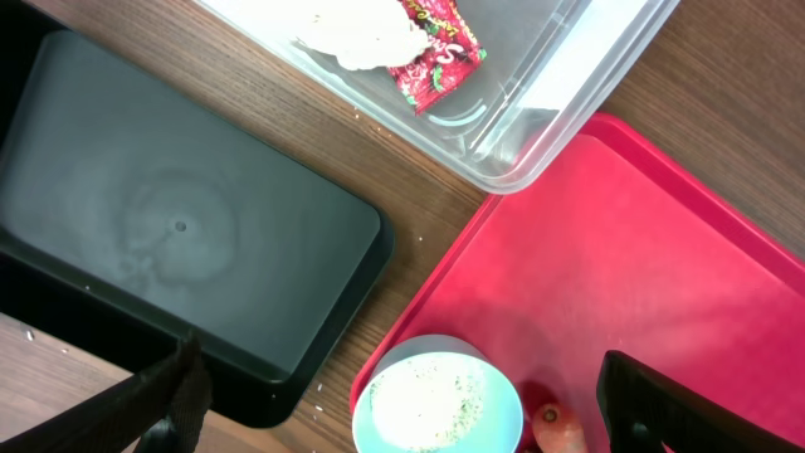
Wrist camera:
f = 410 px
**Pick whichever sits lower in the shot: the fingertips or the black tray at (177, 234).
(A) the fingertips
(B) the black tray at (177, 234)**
A

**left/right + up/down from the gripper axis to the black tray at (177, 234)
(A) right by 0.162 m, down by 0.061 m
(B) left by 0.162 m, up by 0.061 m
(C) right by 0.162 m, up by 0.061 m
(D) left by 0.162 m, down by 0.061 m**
D

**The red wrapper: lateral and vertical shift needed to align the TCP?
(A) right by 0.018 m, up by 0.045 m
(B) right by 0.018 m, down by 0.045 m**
A

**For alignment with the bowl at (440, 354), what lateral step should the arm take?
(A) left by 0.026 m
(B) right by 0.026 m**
B

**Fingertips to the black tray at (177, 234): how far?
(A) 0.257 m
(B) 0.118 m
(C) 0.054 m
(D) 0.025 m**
A

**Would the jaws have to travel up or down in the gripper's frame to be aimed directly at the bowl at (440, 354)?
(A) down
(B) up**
A

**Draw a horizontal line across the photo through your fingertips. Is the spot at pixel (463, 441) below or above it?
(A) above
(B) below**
B

